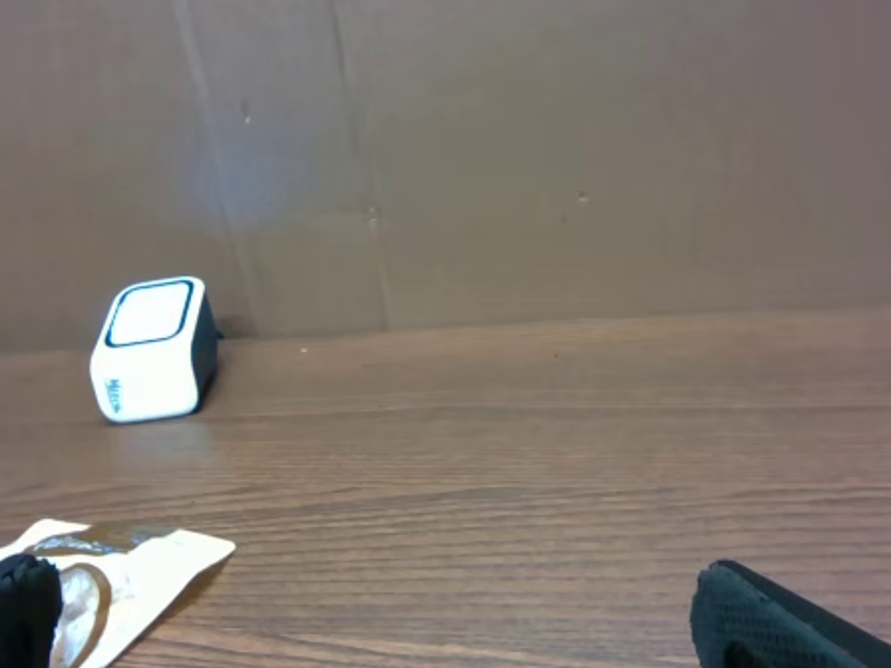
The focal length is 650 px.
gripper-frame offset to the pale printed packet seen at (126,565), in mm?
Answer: Left: 161 mm, down: 208 mm, forward: 230 mm
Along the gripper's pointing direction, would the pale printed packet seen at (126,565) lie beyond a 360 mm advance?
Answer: No
